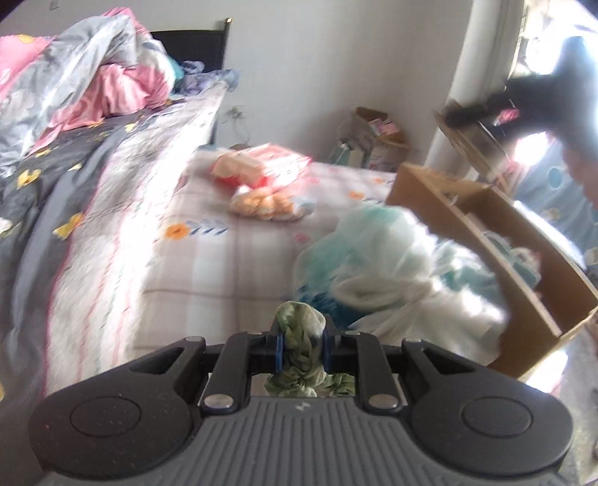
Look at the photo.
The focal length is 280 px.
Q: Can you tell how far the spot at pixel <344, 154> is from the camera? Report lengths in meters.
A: 1.815 meters
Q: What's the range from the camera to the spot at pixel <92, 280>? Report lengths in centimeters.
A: 19.2 centimeters
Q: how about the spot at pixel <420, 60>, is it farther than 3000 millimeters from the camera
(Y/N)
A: N
